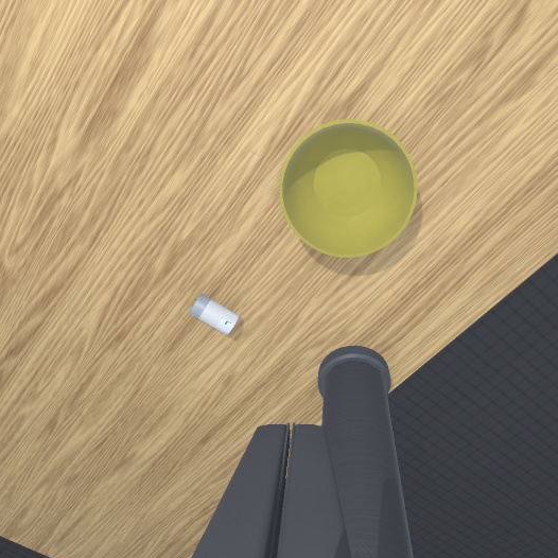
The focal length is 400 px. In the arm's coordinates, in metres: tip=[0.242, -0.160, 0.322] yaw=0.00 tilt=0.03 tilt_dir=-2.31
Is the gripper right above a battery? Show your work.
Battery: at (213, 314)
Where the gripper would land: (327, 178)
Offset right in the image: about -0.126 m
Offset up in the image: about -0.146 m
Image right, in the arm's axes = (cos(yaw), sin(yaw)) = (cos(0.00), sin(0.00)) = (1.000, 0.000)
Image up, in the arm's axes = (-sin(yaw), cos(yaw)) = (0.000, 1.000)
Move = offset right * image right + offset up * image up = -0.126 * (1.000, 0.000) + (-0.146) * (0.000, 1.000) = (-0.126, -0.146) m
Target = tip + move = (0.242, -0.160) + (-0.126, -0.146) = (0.116, -0.306) m
Length of the move = sqrt((-0.126)^2 + (-0.146)^2) = 0.193 m
Lined up (within 0.02 m)? 0.193 >= 0.02, so no
